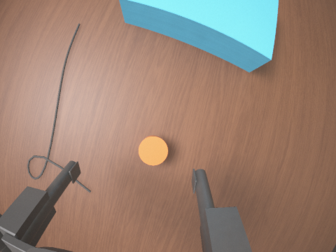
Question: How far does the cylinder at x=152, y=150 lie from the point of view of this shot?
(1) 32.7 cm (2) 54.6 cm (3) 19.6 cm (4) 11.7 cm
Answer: (3)

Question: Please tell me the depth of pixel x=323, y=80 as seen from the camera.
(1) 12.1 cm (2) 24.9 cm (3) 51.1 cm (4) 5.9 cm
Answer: (2)

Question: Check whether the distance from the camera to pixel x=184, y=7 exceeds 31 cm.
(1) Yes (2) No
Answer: (2)

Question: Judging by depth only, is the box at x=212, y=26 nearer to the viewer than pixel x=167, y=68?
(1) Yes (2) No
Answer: (1)

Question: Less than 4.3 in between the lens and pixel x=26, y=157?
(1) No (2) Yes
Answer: (1)

